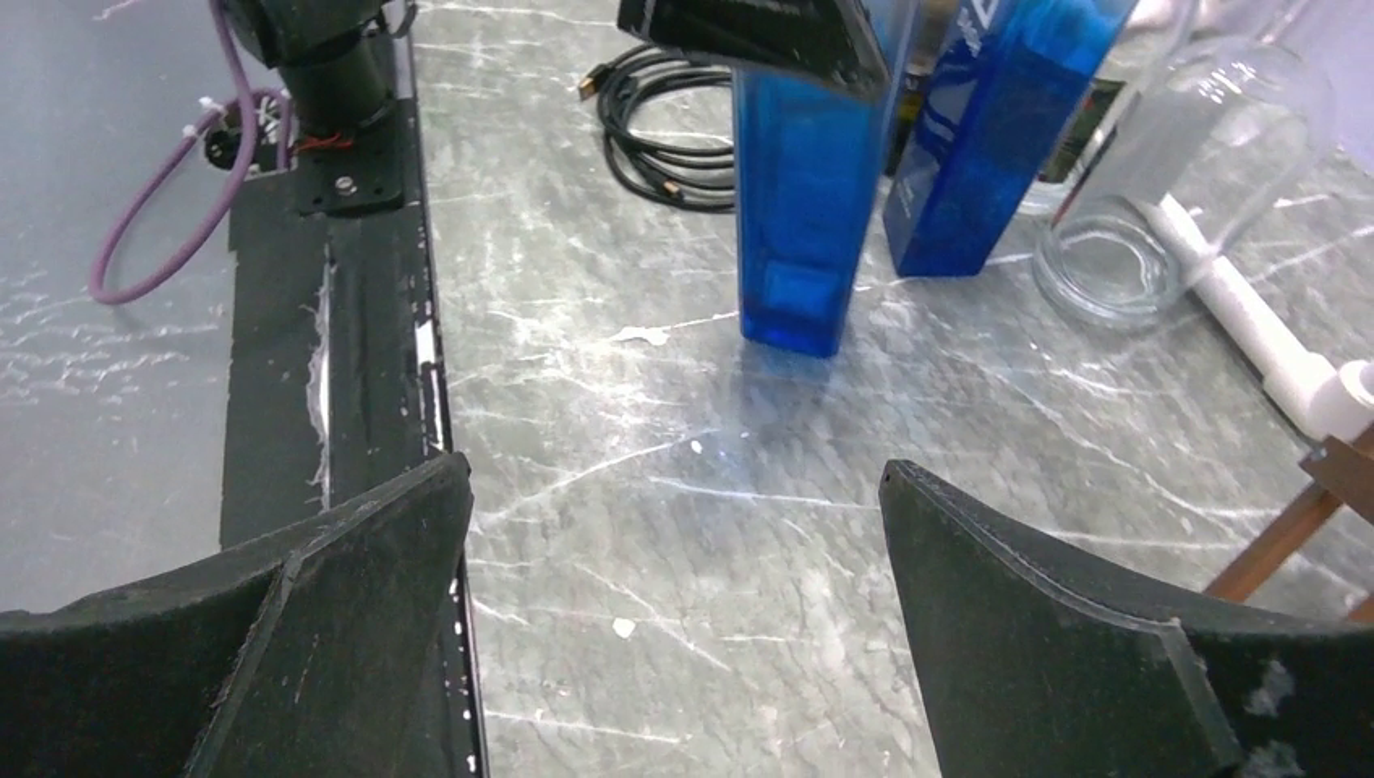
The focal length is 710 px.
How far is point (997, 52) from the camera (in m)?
0.336
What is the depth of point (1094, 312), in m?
0.452
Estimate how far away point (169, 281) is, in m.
0.445
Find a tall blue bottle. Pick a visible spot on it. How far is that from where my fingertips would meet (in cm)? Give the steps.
Where the fingertips would meet: at (672, 474), depth ≈ 14.9 cm
Tall blue bottle: at (1023, 52), depth ≈ 33.4 cm
Forward = object depth − fingertip depth = 33.4 − 14.9 = 18.5 cm
Right of the fingertips ≈ 16.1 cm
Down from the fingertips ≈ -17.8 cm
Straight-line distance = √(forward² + right² + down²) = √(18.5² + 16.1² + (-17.8)²) = 30.3 cm
